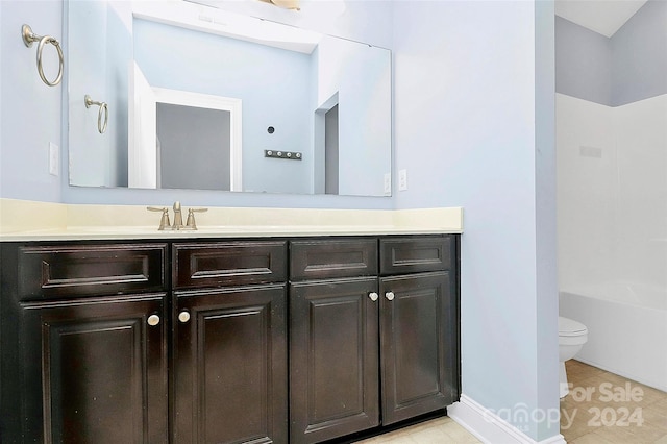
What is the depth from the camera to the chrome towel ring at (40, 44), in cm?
111.0
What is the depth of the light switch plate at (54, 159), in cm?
139.2
